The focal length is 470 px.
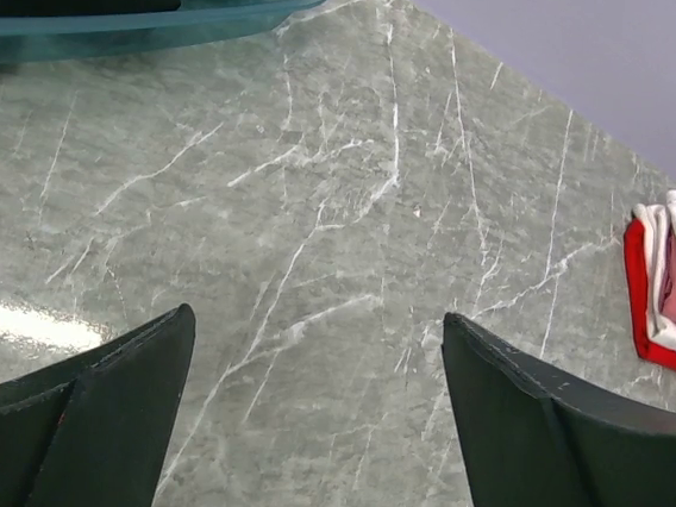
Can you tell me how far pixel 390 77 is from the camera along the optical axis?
1.711 ft

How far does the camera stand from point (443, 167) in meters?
0.522

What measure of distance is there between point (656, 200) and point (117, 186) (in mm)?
810

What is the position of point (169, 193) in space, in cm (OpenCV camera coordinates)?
(-12.8, -4.6, 35.5)

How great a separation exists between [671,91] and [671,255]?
0.776 ft

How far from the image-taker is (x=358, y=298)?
41.3 cm

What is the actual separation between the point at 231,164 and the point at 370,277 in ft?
0.515

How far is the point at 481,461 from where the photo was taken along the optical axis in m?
0.110

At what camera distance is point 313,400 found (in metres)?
0.363

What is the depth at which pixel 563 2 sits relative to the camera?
0.565 m

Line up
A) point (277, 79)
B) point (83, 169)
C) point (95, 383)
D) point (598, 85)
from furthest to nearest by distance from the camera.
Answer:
point (598, 85), point (277, 79), point (83, 169), point (95, 383)

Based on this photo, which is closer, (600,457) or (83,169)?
(600,457)

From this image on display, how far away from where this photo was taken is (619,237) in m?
0.670

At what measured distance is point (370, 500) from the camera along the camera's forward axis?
362mm

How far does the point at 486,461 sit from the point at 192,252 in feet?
0.944

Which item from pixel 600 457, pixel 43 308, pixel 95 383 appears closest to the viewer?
pixel 600 457

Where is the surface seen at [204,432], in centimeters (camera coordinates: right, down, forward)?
(-9.2, 12.3, 31.6)

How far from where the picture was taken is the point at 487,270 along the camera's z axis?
0.508 metres

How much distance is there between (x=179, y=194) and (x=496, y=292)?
0.341 m

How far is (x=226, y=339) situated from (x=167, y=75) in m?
0.222

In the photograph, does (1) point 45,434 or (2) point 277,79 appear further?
(2) point 277,79

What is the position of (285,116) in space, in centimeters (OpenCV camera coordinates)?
(-4.9, -12.6, 43.2)

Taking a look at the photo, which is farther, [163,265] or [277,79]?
[277,79]
